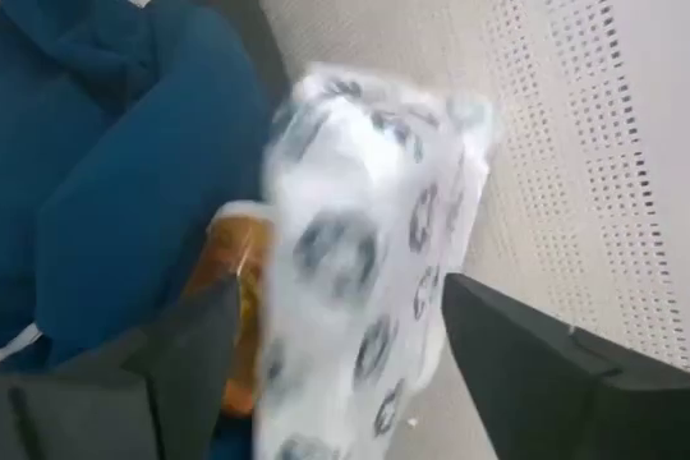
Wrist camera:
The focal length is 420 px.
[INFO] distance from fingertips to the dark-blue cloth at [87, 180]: 8.5 centimeters
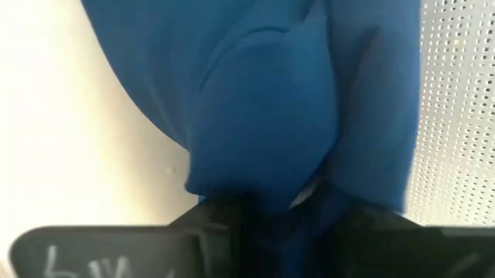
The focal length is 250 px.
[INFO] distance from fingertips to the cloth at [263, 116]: 3.1 centimeters
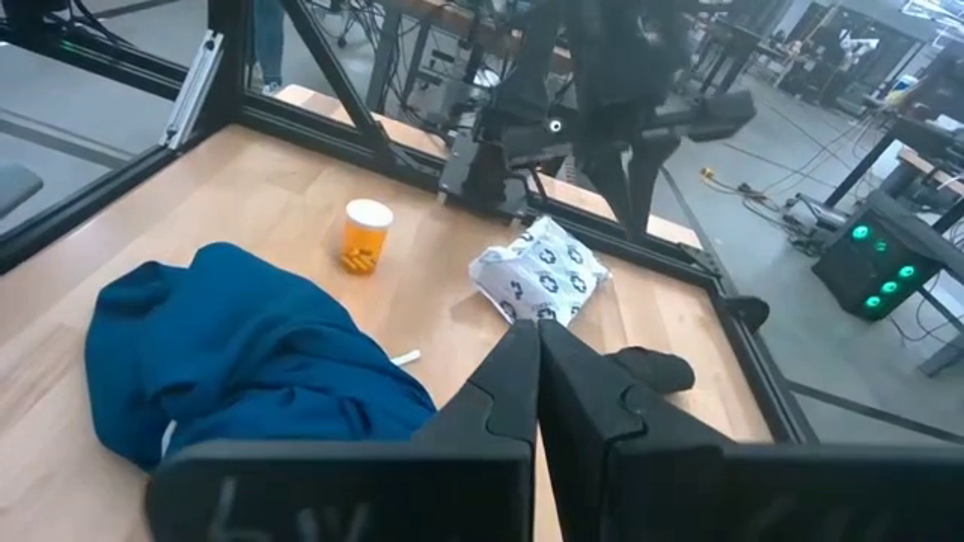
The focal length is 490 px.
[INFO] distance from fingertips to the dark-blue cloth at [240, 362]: 23.8 centimeters
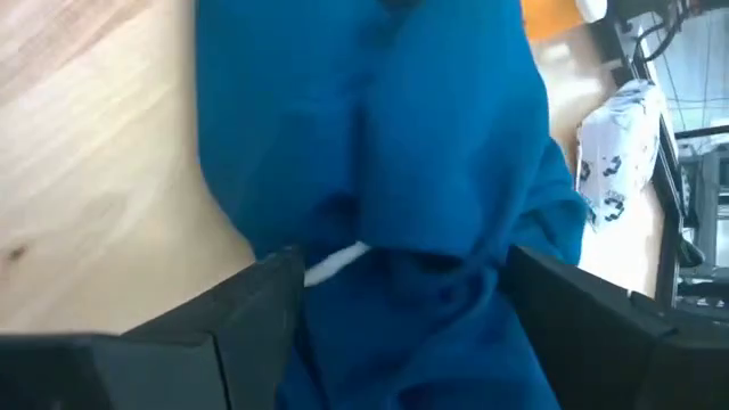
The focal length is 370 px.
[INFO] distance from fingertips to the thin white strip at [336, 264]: 2.1 centimeters
